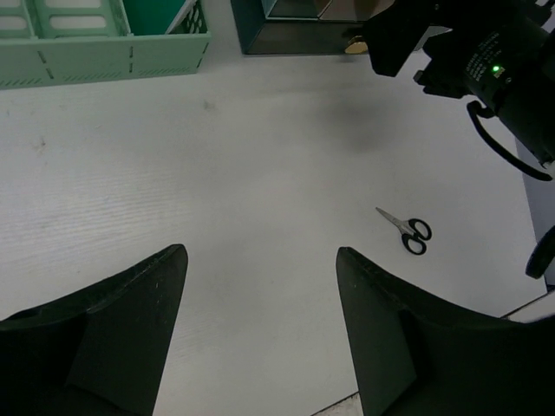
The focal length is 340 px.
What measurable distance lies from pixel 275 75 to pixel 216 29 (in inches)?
3.90

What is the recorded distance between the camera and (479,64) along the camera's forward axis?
0.24 metres

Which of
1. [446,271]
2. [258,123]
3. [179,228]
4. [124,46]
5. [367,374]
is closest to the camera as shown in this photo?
[367,374]

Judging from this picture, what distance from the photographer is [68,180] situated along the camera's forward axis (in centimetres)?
37.1

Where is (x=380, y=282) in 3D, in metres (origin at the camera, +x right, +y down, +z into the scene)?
(0.031, 0.020, 0.100)

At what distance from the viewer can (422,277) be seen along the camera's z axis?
559mm

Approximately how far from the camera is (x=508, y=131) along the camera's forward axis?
26.64 inches

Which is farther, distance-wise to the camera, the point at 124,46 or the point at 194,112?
the point at 194,112

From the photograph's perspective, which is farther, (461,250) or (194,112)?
(461,250)

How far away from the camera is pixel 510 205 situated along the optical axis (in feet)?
2.17

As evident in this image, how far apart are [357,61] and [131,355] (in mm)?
557

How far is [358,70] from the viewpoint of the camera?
540 millimetres

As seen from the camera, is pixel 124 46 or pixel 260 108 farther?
pixel 260 108

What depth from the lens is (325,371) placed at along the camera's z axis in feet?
1.56

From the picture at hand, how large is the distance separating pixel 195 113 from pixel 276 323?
295 millimetres

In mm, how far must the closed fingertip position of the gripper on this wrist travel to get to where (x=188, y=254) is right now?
286

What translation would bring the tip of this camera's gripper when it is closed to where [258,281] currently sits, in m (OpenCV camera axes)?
(-0.014, 0.073, 0.299)

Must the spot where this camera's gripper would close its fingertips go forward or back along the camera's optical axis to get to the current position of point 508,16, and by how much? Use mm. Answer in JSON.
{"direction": "forward", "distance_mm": 84}

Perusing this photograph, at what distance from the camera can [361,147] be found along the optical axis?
0.53 meters

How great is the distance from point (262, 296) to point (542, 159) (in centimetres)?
33.0

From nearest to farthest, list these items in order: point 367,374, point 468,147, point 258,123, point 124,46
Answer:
point 367,374, point 124,46, point 258,123, point 468,147

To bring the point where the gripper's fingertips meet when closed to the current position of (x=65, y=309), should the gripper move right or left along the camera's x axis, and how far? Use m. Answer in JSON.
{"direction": "left", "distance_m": 0.042}

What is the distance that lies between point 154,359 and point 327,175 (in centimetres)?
42.1

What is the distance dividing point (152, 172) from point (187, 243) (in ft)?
0.31

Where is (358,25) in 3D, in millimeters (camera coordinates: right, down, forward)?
(112, -249, 445)

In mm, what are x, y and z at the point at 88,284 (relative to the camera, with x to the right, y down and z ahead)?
(-204, 79, 371)

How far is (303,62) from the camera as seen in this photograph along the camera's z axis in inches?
19.70
